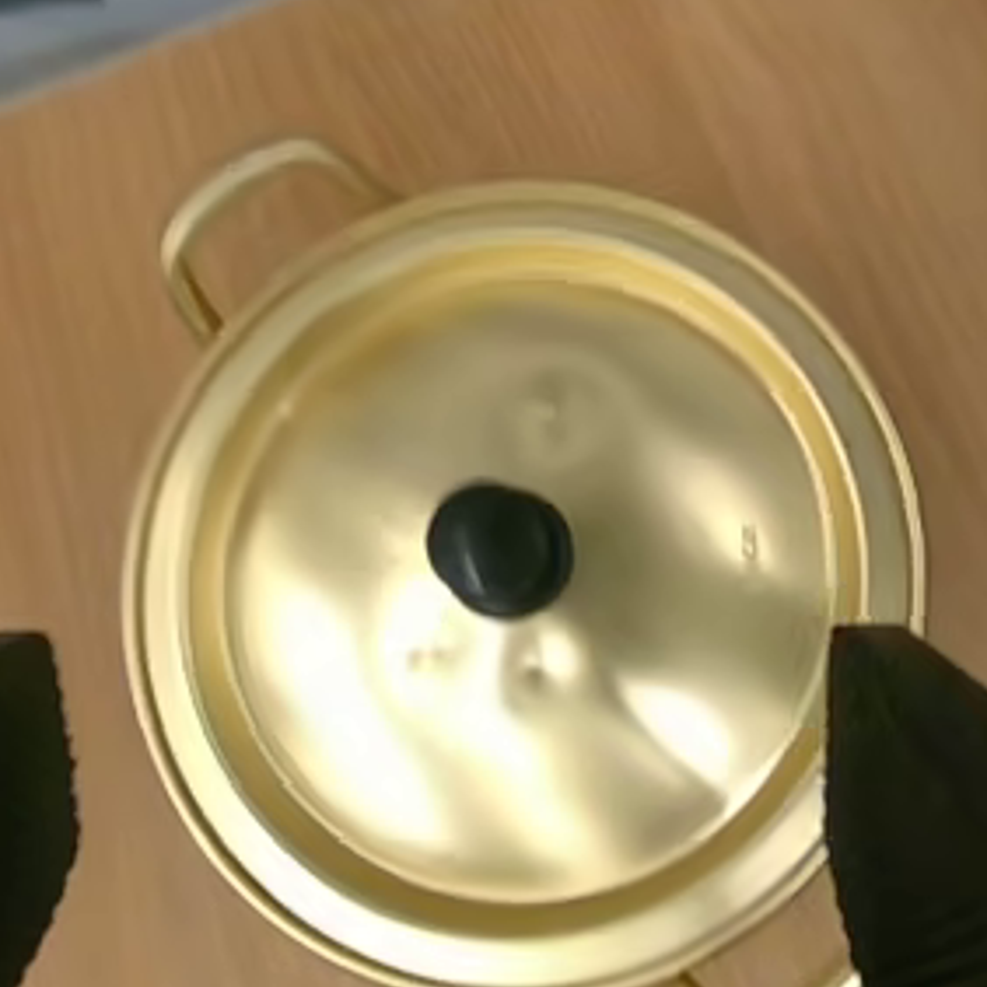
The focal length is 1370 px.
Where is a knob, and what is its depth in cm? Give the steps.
Pixel: (502, 547)
Edges: (448, 496), (552, 600)
Size in pixels = sqrt((552 - 448)**2 + (600 - 496)**2) = 147 px
Physical size ~ 2.9 cm
Depth = focal length * physical size / size in pixels = 1370 * 2.9 / 147 = 27.0 cm
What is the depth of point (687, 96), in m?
0.391
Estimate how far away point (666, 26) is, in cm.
39.7
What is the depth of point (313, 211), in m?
0.398
